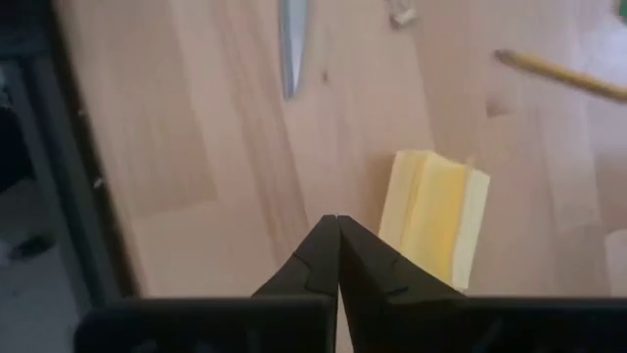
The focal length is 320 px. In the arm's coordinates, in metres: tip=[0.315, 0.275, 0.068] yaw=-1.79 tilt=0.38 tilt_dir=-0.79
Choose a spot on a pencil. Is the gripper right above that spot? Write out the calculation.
Pencil: pixel (532, 64)
Where the gripper would land: (302, 201)
Offset right in the image ≈ 0.165 m
Offset up in the image ≈ 0.092 m
Image right, in the arm's axes = (cos(yaw), sin(yaw)) = (cos(-1.79), sin(-1.79)) = (-0.217, -0.976)
Image up, in the arm's axes = (-sin(yaw), cos(yaw)) = (0.976, -0.217)
Move = offset right × image right + offset up × image up = 0.165 × (-0.217, -0.976) + 0.092 × (0.976, -0.217) = (0.054, -0.181) m
New position = tip + move = (0.315, 0.275) + (0.054, -0.181) = (0.369, 0.094) m
Distance to move = √(0.054² + (-0.181)²) = 0.189 m
Lined up (within 0.02 m)? 0.189 ≥ 0.02, so no
